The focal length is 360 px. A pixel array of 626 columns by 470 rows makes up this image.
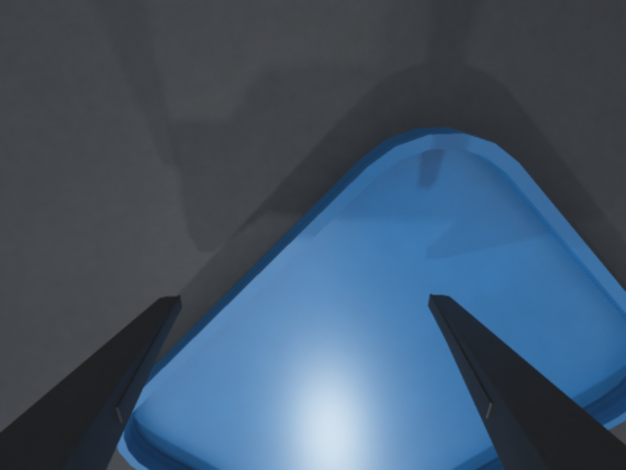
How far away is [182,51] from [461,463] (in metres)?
0.218

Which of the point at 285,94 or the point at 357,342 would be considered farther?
the point at 357,342

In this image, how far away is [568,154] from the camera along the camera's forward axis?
0.397 ft

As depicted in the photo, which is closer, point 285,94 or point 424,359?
point 285,94

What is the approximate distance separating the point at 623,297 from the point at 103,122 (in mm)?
188

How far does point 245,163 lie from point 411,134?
5.5 centimetres

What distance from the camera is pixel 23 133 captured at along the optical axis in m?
0.117

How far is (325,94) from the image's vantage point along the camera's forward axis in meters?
0.113

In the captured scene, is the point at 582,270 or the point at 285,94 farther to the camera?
the point at 582,270

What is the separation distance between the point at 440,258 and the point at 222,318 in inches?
3.28

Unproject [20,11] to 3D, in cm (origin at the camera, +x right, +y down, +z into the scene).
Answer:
(-8.4, -6.4, 10.3)

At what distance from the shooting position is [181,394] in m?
0.161

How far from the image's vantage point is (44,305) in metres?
0.145

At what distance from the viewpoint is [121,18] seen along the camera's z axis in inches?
4.10

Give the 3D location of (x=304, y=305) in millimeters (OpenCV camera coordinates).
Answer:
(-3, 28, 142)

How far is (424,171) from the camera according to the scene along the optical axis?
12.0 cm

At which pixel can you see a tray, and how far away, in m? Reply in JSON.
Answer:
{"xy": [372, 331], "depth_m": 0.147}

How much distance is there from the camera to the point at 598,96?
11.4 cm
